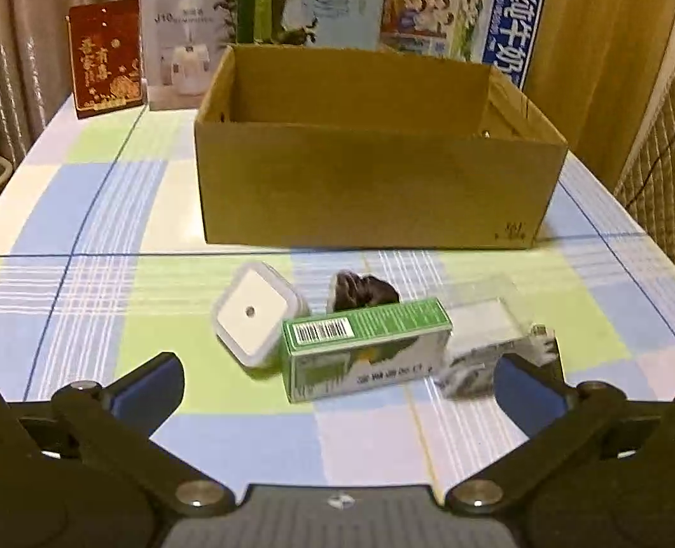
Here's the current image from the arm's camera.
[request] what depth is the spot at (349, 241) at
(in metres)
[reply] ~0.448 m
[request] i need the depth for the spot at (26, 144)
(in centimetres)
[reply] ~143.0 cm
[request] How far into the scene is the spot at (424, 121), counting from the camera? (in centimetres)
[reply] ~58.7 cm
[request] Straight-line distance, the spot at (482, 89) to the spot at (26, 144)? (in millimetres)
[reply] ~1612 mm
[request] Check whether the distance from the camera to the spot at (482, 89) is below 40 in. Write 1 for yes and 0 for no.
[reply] 1
